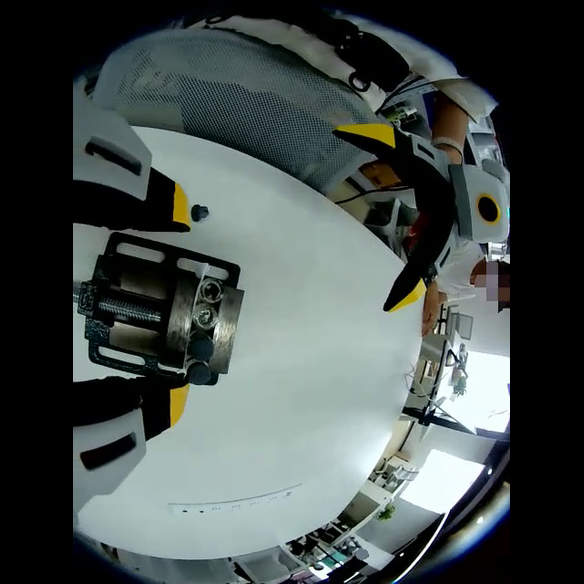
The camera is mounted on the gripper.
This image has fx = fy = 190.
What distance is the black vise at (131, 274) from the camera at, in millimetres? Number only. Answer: 136
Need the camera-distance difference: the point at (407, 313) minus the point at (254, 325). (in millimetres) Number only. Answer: 226
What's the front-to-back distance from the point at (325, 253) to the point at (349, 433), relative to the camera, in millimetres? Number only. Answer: 69
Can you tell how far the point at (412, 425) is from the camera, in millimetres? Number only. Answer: 2943
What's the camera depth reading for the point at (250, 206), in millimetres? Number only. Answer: 218
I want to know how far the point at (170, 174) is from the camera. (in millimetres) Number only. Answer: 164
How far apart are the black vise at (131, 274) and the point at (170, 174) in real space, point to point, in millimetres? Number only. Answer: 125
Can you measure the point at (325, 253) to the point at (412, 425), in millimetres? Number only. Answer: 5027
